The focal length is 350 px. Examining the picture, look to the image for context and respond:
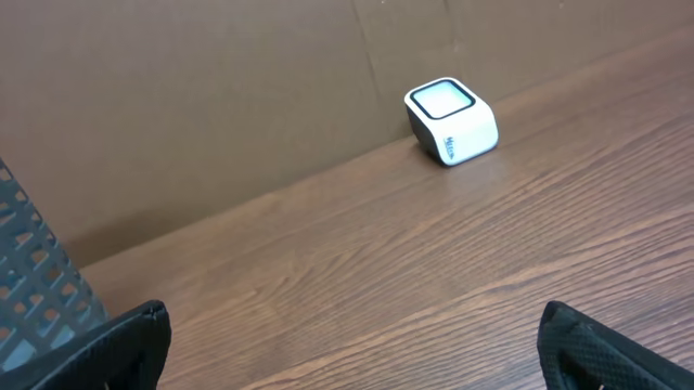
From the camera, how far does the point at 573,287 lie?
27.4 centimetres

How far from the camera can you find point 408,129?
640 mm

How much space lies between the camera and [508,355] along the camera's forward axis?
246 mm

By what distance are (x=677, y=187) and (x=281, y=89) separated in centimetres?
51.7

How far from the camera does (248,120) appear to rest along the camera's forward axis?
1.950 ft

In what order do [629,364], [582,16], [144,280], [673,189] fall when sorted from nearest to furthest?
1. [629,364]
2. [673,189]
3. [144,280]
4. [582,16]

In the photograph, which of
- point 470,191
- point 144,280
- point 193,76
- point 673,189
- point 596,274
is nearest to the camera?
point 596,274

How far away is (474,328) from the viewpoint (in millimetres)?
272

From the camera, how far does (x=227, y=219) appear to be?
23.53 inches

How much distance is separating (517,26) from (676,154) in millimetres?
343

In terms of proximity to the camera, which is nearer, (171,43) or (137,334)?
(137,334)

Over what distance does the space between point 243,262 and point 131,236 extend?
1.075 feet

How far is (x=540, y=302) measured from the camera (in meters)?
0.27

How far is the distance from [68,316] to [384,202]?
36.1cm

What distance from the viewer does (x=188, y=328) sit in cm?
38.7

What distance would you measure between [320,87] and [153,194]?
353 millimetres

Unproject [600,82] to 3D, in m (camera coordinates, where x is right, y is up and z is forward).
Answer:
(0.406, 0.183, 0.563)

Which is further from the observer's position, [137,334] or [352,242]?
[352,242]

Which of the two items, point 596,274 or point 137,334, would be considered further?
point 596,274

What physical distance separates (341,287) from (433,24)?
0.45 metres

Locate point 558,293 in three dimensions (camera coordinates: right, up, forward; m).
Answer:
(0.165, -0.076, 0.274)

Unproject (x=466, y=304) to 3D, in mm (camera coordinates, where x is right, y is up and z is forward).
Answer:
(99, -91, 294)

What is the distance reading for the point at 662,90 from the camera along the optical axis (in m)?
0.48
